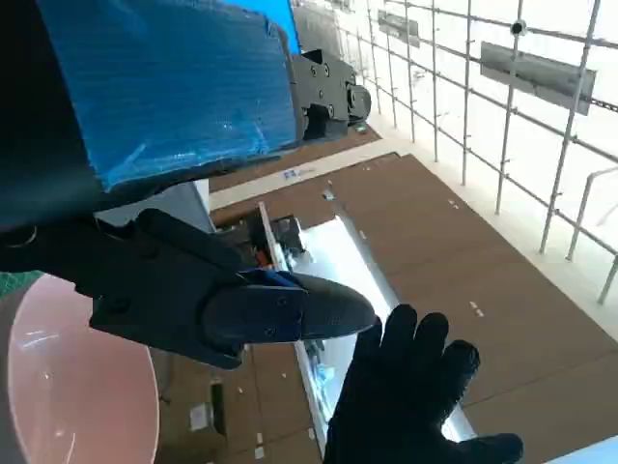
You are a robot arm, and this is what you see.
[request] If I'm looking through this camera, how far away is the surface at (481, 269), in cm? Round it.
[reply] 237 cm
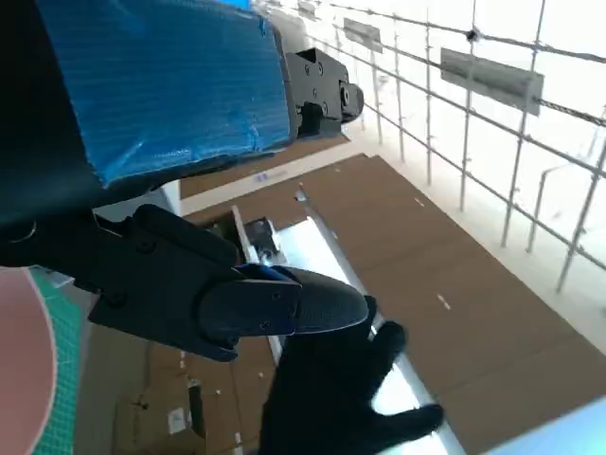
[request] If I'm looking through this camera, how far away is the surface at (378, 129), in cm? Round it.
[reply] 421 cm
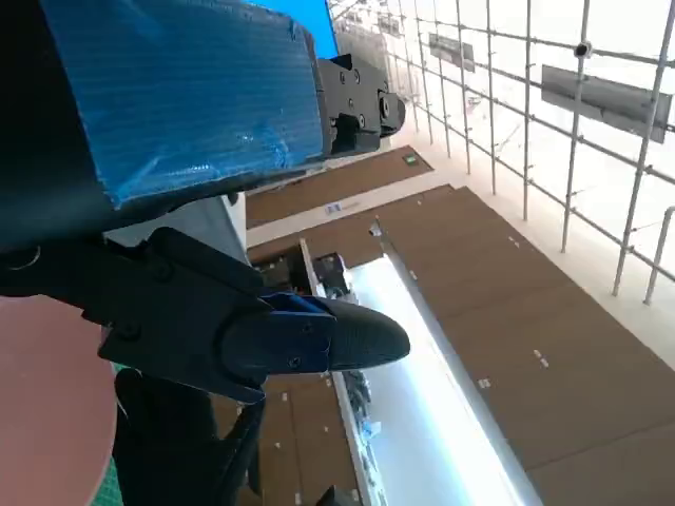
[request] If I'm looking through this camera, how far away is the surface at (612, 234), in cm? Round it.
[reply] 269 cm
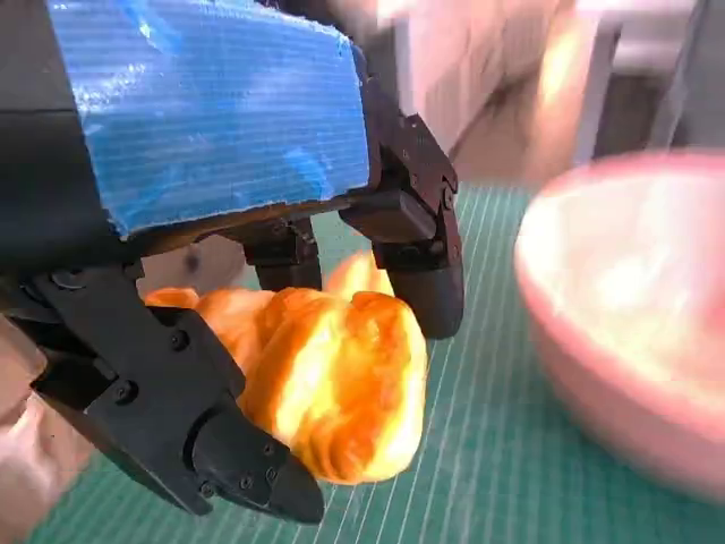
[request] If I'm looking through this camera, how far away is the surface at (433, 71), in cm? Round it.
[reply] 167 cm
